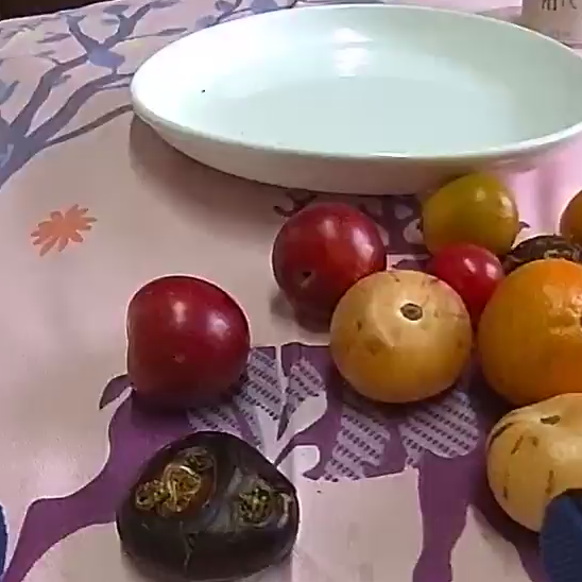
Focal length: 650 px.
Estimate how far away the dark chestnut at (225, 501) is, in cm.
16.8
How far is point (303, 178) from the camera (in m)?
0.257
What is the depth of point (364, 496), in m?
0.181
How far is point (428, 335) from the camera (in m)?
0.190
